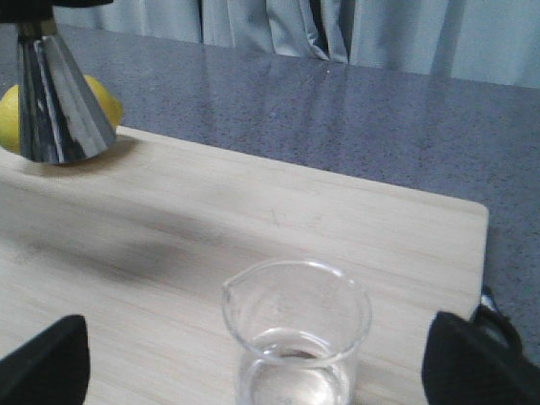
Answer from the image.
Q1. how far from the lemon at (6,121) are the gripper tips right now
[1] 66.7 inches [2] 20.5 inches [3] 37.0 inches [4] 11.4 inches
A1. [4]

